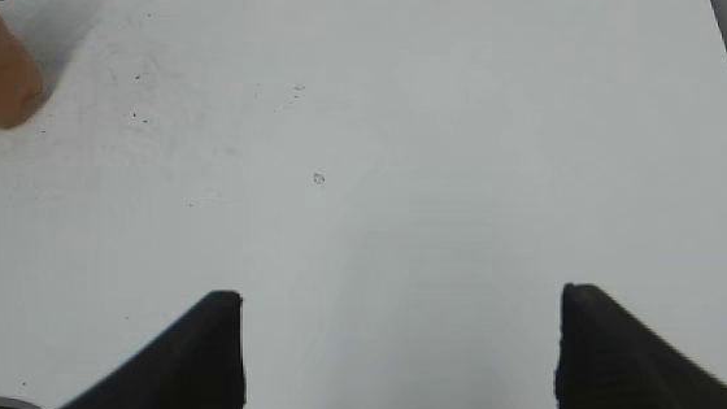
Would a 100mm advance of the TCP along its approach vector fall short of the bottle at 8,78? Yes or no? Yes.
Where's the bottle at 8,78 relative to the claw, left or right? Left.
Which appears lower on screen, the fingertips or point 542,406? Point 542,406.
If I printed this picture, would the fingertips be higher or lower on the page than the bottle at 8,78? Lower.
